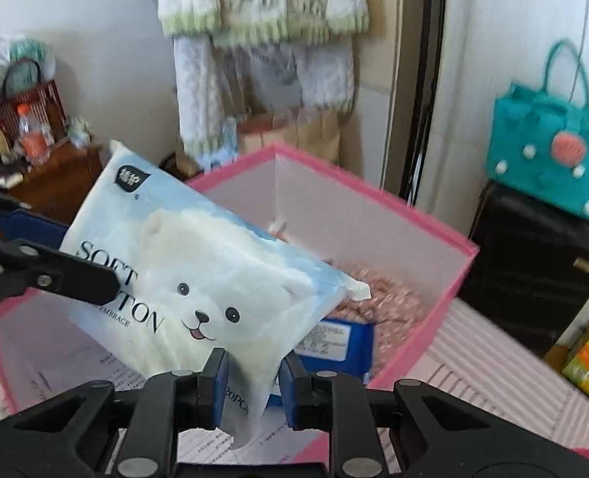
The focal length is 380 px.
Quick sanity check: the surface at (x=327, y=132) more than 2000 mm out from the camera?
no
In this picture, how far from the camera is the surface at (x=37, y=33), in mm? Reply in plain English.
The distance from the camera to the surface at (x=37, y=33) is 910 mm.
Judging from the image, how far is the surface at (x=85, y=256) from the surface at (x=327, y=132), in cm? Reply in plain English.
The Euclidean distance from the surface at (x=85, y=256) to the surface at (x=327, y=132) measures 105.3 cm.
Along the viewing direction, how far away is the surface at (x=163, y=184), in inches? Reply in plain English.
The distance from the camera to the surface at (x=163, y=184) is 6.7 in.
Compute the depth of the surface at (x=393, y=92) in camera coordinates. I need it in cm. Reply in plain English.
Along the camera's viewing axis, the surface at (x=393, y=92) is 110.7 cm out.
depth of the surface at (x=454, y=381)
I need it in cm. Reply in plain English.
Measured from the camera, the surface at (x=454, y=381) is 28.4 cm away.
